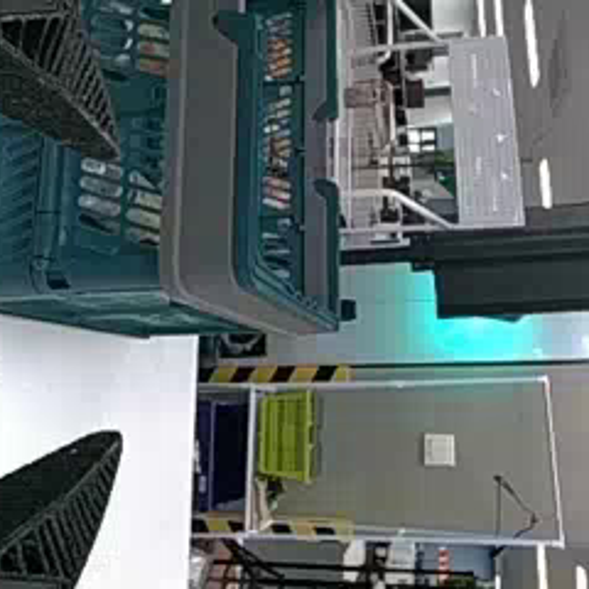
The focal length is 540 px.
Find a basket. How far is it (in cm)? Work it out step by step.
Pixel: (288, 408)
Endpoints: (287, 393), (287, 477)
Span in the image = 477 - 393 = 84 px
Actual span ≈ 30.5 cm
Depth = focal length · actual span / span in the image = 540 · 30.5 / 84 = 196.1 cm
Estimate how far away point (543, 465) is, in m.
2.099
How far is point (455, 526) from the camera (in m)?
2.104
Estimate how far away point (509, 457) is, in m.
2.128
